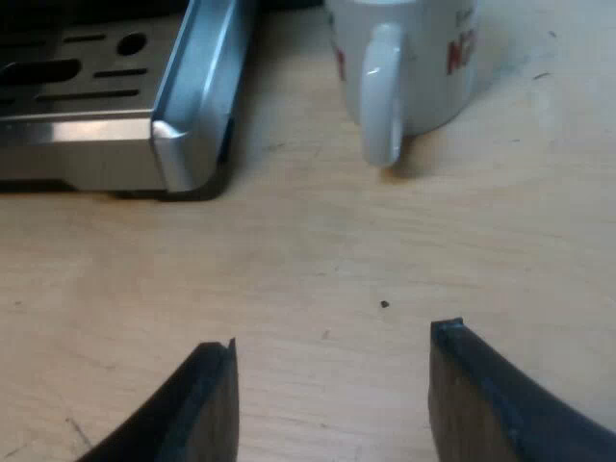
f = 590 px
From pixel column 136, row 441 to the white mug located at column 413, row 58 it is 0.245 metres.
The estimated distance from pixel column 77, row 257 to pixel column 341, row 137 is 0.171 metres.
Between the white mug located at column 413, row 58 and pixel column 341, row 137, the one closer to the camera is the white mug located at column 413, row 58.
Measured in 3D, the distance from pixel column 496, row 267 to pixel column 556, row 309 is 0.034 metres.
